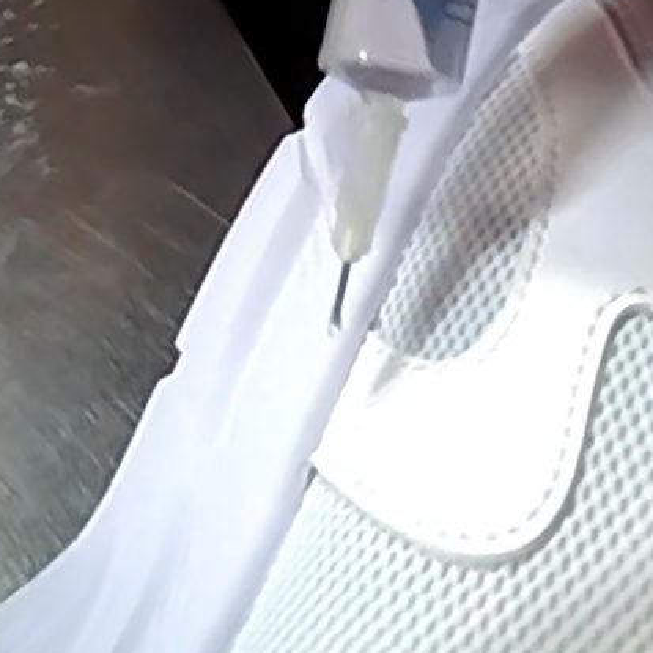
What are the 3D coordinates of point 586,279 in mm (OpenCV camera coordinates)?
(30, -6, 137)

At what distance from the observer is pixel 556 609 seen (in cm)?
11.6

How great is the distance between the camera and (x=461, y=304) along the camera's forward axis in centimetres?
14.2

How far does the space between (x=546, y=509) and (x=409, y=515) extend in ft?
0.046

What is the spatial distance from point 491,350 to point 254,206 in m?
0.043

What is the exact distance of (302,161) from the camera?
16.0 cm

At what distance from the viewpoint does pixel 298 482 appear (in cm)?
14.0

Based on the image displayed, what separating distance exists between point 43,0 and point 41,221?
3.29 inches

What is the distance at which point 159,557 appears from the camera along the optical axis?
0.138 m

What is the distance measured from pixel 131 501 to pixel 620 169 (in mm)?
76

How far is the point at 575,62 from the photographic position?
0.157 meters

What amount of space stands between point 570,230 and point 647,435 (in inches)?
1.10

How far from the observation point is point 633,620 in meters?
0.115

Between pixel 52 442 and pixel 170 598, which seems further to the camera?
pixel 52 442

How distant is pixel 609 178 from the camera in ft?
0.476

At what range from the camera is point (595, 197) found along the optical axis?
14.4 centimetres

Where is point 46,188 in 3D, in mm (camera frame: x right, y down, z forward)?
(-71, -35, 274)

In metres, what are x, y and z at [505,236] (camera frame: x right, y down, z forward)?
(0.022, -0.012, 0.145)

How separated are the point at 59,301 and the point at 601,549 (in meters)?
0.163
